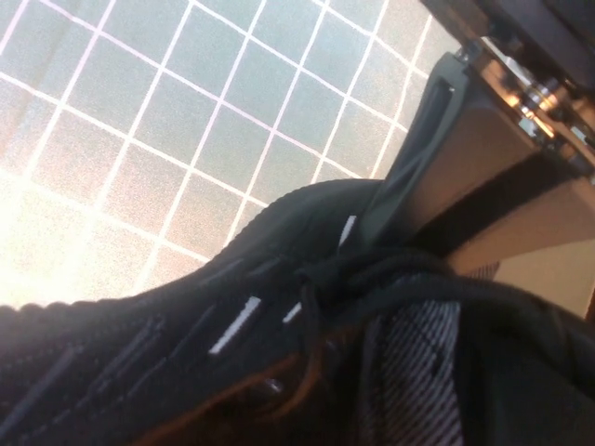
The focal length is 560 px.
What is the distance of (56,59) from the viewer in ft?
1.06

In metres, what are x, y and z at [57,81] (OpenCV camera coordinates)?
(-0.135, -0.087, 0.323)

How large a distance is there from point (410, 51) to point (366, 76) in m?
0.05

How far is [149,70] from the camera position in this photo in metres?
0.35

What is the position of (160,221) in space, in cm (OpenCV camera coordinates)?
(-8.2, -0.8, 34.4)

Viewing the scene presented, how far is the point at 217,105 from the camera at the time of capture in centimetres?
36.3

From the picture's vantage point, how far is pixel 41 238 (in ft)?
1.04

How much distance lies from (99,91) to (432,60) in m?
0.25

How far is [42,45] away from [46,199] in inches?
3.43

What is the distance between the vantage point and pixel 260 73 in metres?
0.38

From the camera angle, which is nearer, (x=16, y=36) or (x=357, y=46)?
(x=16, y=36)

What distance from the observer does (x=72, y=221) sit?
1.062 ft

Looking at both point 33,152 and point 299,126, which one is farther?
point 299,126

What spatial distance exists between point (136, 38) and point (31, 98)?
0.236ft

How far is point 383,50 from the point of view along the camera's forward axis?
16.59 inches

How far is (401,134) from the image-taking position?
0.42 meters

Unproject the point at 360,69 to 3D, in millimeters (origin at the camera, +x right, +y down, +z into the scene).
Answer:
(47, -121, 412)

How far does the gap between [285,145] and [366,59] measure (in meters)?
0.10

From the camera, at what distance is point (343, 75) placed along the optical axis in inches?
16.00

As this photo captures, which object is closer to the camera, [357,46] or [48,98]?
[48,98]

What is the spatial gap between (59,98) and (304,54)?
0.16 meters
